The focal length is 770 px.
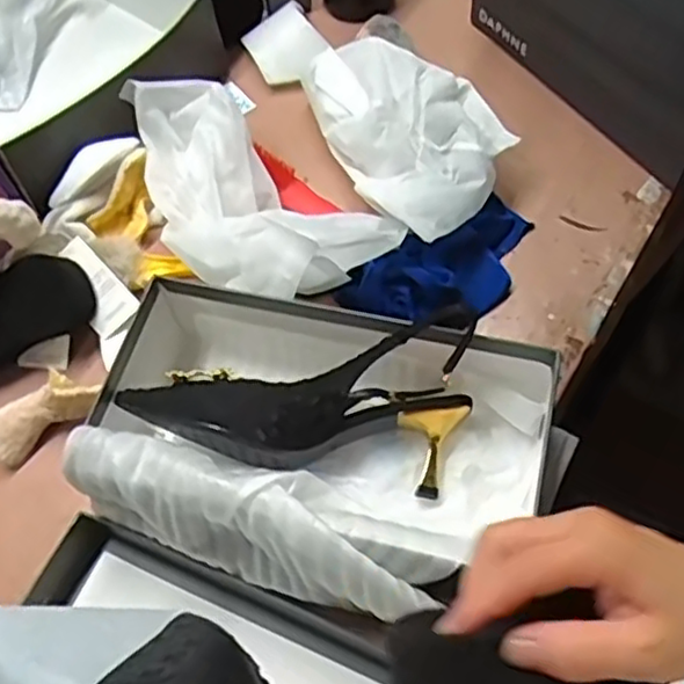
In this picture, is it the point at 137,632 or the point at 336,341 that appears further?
the point at 336,341

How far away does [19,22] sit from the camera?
2.547ft

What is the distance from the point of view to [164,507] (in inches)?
18.62

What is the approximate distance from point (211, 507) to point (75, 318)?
24.9 cm

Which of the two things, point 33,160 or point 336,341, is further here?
point 33,160

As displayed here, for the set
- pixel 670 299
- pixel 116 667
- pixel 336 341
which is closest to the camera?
pixel 116 667

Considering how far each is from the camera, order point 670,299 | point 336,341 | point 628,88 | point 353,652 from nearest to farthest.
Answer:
point 353,652
point 336,341
point 628,88
point 670,299

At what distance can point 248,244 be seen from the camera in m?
0.558

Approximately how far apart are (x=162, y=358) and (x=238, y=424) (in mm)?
142

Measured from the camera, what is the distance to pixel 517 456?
21.49 inches

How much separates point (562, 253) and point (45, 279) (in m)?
0.433

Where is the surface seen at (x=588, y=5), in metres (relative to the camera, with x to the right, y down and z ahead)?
(0.203, -0.277, 0.626)

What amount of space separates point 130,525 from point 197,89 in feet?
1.191

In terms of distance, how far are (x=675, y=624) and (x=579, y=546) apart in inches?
1.90

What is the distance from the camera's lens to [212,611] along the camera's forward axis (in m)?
0.533

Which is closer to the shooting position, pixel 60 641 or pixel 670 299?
pixel 60 641

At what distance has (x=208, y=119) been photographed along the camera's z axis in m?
0.626

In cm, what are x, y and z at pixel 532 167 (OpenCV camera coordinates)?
(17.4, -15.9, 69.7)

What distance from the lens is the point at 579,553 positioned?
32.0cm

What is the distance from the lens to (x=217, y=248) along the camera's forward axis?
567 mm

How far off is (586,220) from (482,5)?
259mm

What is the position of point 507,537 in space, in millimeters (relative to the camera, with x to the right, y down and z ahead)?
(74, 87, 344)

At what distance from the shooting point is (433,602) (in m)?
0.452
